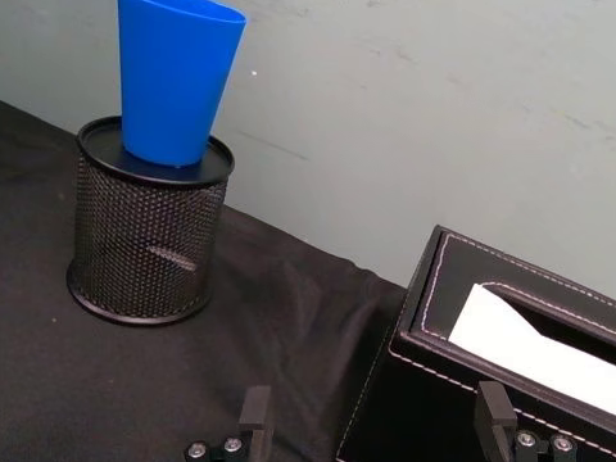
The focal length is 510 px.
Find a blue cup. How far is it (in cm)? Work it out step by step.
Location: (180, 37)
Endpoints: (120, 61), (220, 93)
Span in the image = √((220 − 120)² + (93 − 61)²) = 105 px
Physical span ≈ 5.0 cm
Depth = focal length × physical span / span in the image = 510 × 5.0 / 105 = 24.3 cm
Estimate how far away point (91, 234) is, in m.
0.273
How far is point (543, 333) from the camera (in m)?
0.236
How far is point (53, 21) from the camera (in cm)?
78.1
